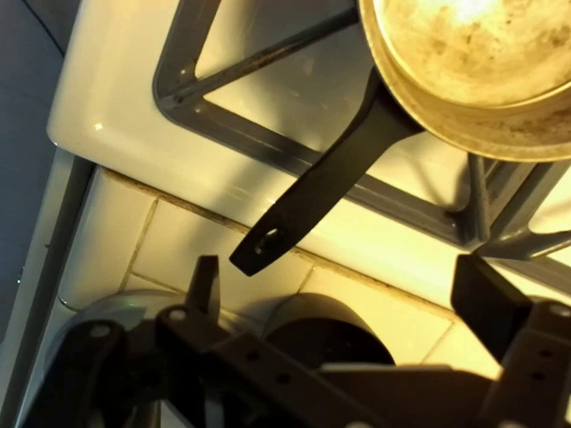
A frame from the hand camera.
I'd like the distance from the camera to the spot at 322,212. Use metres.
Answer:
~0.181 meters
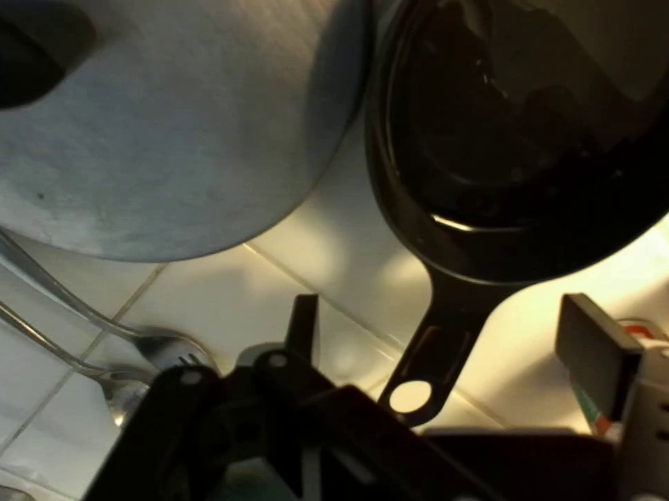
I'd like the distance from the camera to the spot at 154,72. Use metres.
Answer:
~0.136 meters
